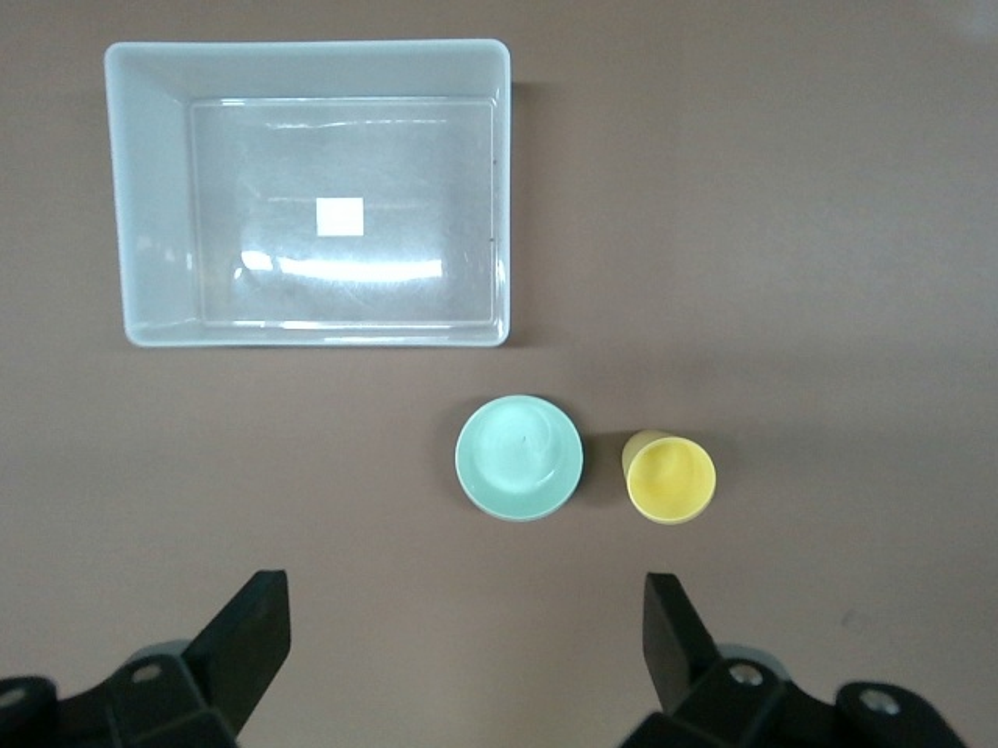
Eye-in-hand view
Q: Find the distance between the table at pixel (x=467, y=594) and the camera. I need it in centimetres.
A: Roughly 62.2 centimetres.
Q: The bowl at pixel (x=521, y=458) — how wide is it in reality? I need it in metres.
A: Roughly 0.122 metres.
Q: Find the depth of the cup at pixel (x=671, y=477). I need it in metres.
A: Roughly 0.572 metres.
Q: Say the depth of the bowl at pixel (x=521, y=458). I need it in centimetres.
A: Roughly 60.2 centimetres.
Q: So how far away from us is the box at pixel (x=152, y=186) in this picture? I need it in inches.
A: Roughly 20.5 inches.
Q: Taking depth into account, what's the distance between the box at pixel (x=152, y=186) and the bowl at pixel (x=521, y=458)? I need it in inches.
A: Roughly 16.4 inches.
